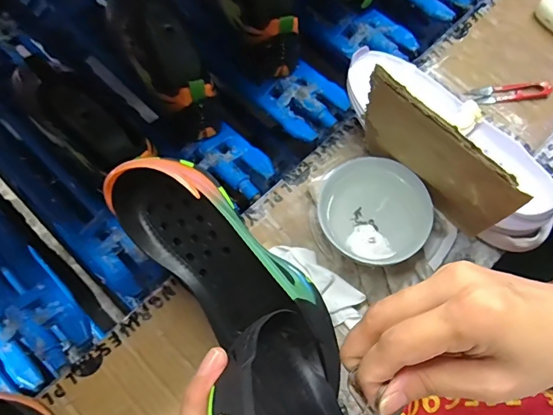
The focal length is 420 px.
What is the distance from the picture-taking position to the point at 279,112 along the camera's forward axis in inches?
22.83

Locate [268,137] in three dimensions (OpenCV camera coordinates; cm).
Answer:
(-0.9, -11.7, 76.9)

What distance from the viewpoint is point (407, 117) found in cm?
33.4

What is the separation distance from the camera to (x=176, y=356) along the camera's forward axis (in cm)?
43.0

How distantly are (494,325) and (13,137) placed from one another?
23.98 inches

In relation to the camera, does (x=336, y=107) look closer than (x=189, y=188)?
No

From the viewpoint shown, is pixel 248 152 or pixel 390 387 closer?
pixel 390 387

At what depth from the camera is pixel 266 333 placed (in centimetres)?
26.6

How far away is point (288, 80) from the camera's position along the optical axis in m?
0.593

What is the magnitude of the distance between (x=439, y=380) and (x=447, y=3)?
605 mm

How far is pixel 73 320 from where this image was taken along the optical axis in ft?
1.646

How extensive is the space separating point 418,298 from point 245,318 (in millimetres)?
198

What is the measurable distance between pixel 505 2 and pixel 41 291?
68.3 centimetres

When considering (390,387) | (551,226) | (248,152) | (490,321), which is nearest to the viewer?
(490,321)

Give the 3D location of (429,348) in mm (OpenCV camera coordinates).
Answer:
(71, 65, 182)

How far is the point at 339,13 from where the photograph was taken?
623 millimetres

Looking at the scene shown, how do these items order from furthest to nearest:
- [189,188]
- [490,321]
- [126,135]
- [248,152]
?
[248,152] → [126,135] → [189,188] → [490,321]

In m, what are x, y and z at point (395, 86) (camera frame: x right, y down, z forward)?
(0.090, -0.089, 0.320)

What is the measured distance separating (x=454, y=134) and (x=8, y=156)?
0.536 meters

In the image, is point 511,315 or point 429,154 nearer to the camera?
point 511,315

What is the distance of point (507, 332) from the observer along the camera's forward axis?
172mm

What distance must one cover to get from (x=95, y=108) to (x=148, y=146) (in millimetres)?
64

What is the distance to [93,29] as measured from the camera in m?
0.647
